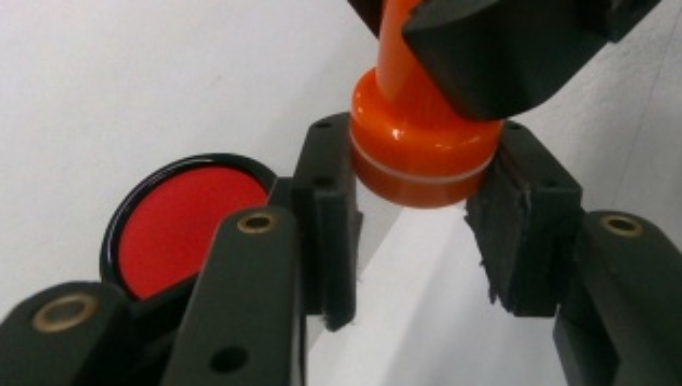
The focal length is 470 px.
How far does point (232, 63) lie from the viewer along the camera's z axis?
0.768 feet

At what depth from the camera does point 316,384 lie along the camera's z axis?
14.8 centimetres

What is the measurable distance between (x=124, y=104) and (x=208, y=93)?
0.132ft

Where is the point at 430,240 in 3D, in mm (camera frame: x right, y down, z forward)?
(33, 17, 168)

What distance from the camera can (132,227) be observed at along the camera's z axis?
0.176m

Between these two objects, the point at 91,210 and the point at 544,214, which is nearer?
the point at 544,214

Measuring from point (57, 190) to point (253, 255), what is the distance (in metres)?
0.173

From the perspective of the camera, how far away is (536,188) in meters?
0.079

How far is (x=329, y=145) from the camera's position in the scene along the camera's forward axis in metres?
0.096

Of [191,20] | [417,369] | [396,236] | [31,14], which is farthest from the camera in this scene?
[31,14]

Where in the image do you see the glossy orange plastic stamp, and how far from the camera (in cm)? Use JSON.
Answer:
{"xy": [415, 123], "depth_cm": 8.9}

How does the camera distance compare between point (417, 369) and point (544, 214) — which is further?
point (417, 369)

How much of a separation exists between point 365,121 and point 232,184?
103 mm

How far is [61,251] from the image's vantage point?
0.190 metres

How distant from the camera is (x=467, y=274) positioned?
159 mm

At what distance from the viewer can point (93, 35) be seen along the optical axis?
0.859 ft

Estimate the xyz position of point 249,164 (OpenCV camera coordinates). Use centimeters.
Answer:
(-3.4, -1.1, 18.2)

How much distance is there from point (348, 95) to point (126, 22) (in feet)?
0.455
